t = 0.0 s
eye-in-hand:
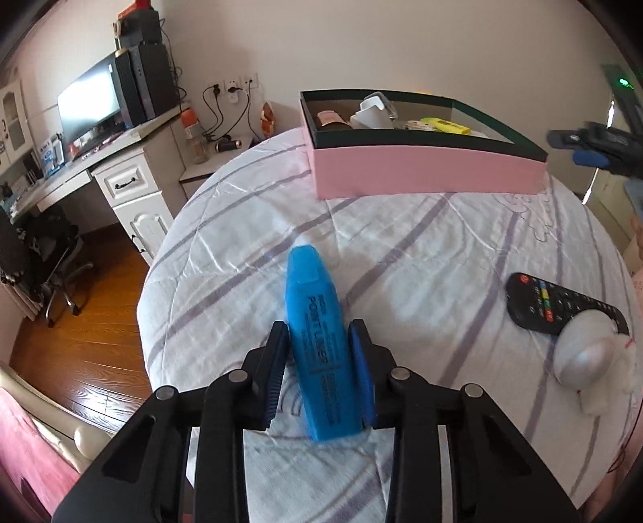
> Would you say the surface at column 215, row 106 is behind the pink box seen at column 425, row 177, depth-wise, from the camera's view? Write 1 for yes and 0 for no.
1
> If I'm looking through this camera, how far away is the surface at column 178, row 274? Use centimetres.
~15.2 cm
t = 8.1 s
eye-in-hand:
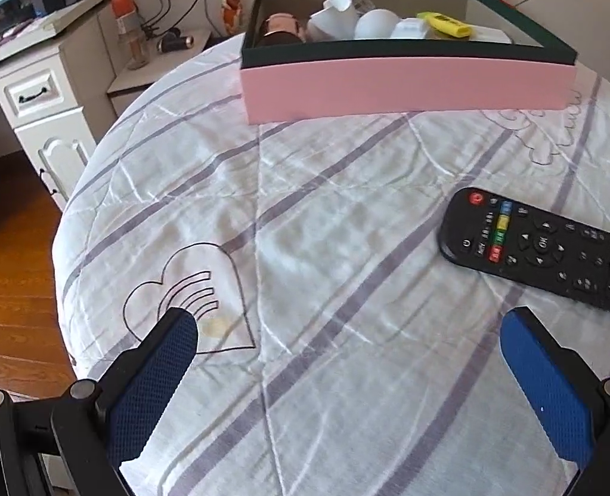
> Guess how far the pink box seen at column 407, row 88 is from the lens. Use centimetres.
~24.6 cm
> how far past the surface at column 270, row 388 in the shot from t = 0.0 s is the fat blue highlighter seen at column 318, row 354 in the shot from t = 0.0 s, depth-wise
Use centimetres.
~2.3 cm
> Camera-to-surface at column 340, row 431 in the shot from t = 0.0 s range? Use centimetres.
~8.4 cm
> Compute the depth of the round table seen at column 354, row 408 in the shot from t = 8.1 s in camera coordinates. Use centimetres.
~13.3 cm
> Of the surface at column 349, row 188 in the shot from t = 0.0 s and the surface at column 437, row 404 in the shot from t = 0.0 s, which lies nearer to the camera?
the surface at column 437, row 404 in the shot from t = 0.0 s
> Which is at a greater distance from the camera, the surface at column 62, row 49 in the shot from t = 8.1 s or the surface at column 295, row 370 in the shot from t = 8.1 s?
the surface at column 62, row 49 in the shot from t = 8.1 s
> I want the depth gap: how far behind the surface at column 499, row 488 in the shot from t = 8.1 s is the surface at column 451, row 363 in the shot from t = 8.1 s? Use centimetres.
~3.7 cm
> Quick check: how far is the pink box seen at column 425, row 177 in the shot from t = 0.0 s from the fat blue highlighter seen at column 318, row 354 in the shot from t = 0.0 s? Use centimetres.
~17.8 cm
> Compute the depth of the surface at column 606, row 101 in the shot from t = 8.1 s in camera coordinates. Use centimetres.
~26.3 cm
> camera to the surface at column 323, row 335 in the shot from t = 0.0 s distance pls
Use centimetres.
~10.1 cm
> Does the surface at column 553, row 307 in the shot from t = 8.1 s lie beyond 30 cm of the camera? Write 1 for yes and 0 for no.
0
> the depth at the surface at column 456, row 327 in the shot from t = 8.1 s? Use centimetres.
~15.0 cm
